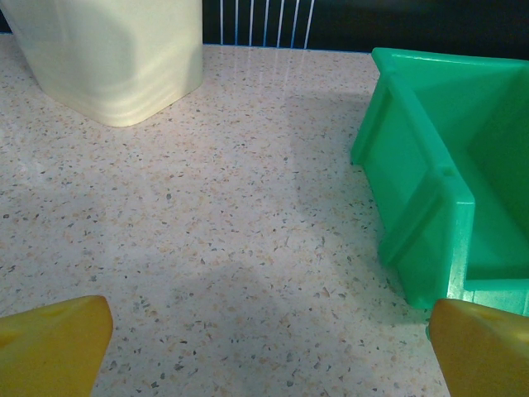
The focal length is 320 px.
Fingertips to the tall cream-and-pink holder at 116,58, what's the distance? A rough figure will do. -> 23 cm.
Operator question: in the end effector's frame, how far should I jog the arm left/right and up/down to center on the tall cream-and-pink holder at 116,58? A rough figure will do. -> 11 cm left / 6 cm up.
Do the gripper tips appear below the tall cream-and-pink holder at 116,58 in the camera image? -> Yes.
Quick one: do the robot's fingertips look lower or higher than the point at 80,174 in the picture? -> Lower.
